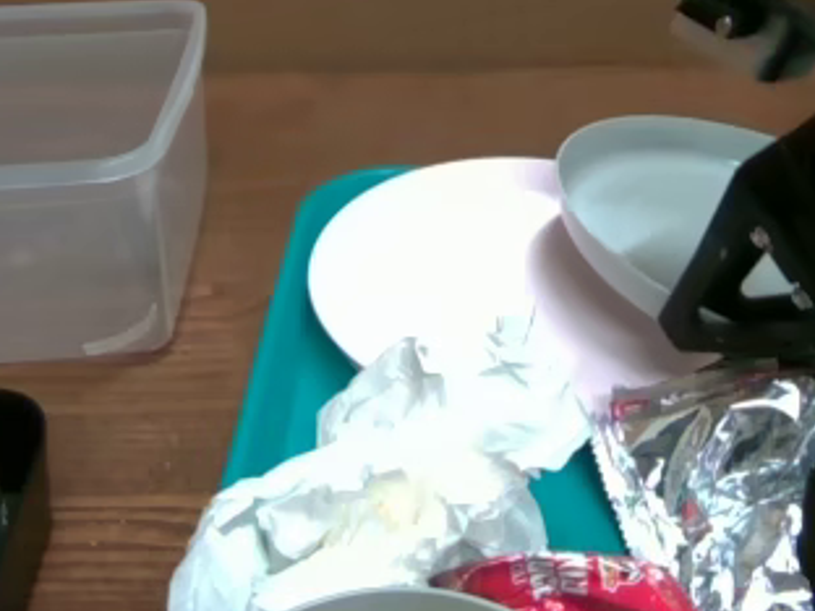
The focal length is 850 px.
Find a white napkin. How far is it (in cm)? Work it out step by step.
Pixel: (395, 505)
Edges: (200, 524), (581, 413)
Size in the image = √((581 − 200)² + (524 − 413)²) = 397 px
True size ≈ 11.6 cm
Depth = focal length × true size / size in the image = 850 × 11.6 / 397 = 24.8 cm
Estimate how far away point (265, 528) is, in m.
0.24
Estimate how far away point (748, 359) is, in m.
0.28
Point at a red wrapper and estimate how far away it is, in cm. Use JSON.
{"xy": [604, 599], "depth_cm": 23.7}
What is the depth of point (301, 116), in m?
0.56
